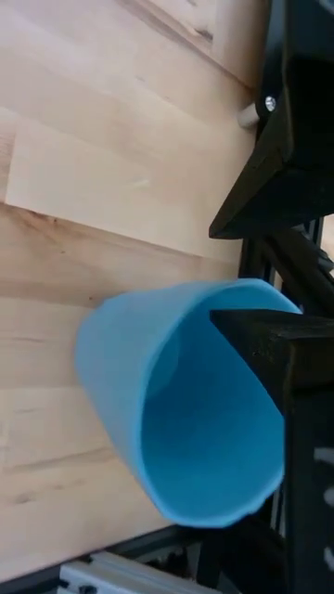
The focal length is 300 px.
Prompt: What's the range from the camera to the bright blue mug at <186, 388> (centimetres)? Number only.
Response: 17.9

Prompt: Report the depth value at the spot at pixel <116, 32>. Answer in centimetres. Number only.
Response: 17.0

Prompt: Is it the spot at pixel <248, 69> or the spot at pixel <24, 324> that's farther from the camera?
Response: spot at pixel <248, 69>

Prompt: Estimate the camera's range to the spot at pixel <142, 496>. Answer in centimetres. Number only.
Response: 19.7

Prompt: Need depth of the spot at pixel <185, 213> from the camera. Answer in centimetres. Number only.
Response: 20.3

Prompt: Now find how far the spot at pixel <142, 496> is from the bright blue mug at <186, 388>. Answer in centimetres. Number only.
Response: 8.3

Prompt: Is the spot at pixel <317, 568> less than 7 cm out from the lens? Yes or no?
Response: yes

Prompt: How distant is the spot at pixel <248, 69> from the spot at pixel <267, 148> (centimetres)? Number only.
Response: 22.1

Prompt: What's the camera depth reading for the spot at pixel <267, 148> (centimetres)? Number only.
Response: 6.4

